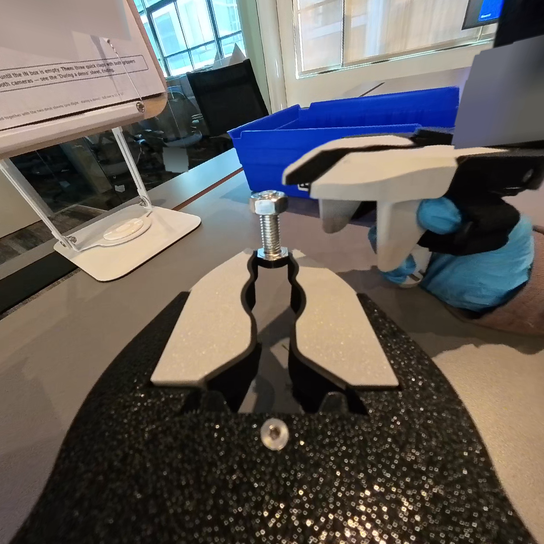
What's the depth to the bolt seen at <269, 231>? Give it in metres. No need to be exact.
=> approx. 0.12 meters
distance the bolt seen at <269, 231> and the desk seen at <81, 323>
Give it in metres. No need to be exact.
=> approx. 0.25 meters
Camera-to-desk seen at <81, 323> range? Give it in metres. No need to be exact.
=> approx. 0.25 meters
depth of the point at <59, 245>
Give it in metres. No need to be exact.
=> approx. 0.40 meters
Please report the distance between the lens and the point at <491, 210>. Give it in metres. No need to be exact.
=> approx. 0.11 meters
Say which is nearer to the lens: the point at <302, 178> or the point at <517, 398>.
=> the point at <302, 178>
